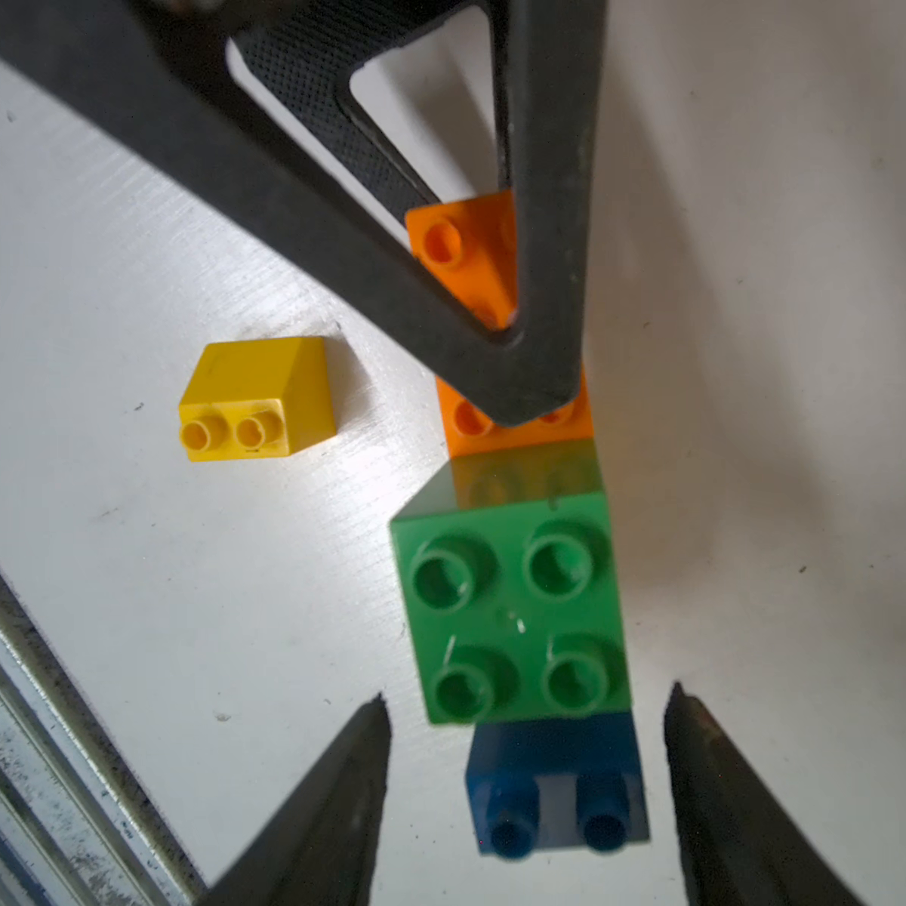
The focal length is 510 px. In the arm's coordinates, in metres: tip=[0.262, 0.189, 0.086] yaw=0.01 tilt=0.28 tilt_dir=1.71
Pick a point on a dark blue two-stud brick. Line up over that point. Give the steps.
Dark blue two-stud brick: pixel (556, 784)
Spot straight below the gripper: (517, 736)
Offset right in the image ≈ 0.007 m
Offset up in the image ≈ -0.004 m
Image right, in the arm's axes = (cos(yaw), sin(yaw)) = (cos(0.01), sin(0.01)) = (1.000, 0.010)
Image up, in the arm's axes = (-sin(yaw), cos(yaw)) = (-0.010, 1.000)
Move = offset right × image right + offset up × image up = 0.007 × (1.000, 0.010) + (-0.004) × (-0.010, 1.000) = (0.007, -0.004) m
Goal = tip + move = (0.262, 0.189) + (0.007, -0.004) = (0.269, 0.185) m
Length of the move = √(0.007² + (-0.004)²) = 0.008 m
Lined up to begin with (within 0.02 m)? 0.008 < 0.02, so yes
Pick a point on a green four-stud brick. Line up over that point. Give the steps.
Green four-stud brick: pixel (513, 612)
Spot straight below the gripper: (517, 736)
Offset right in the image ≈ 0.000 m
Offset up in the image ≈ 0.030 m
Image right, in the arm's axes = (cos(yaw), sin(yaw)) = (cos(0.01), sin(0.01)) = (1.000, 0.010)
Image up, in the arm's axes = (-sin(yaw), cos(yaw)) = (-0.010, 1.000)
Move = offset right × image right + offset up × image up = 0.000 × (1.000, 0.010) + 0.030 × (-0.010, 1.000) = (0.000, 0.030) m
Goal = tip + move = (0.262, 0.189) + (0.000, 0.030) = (0.262, 0.219) m
Length of the move = √(0.000² + 0.030²) = 0.030 m
Lined up to begin with (within 0.02 m)? 0.030 ≥ 0.02, so no
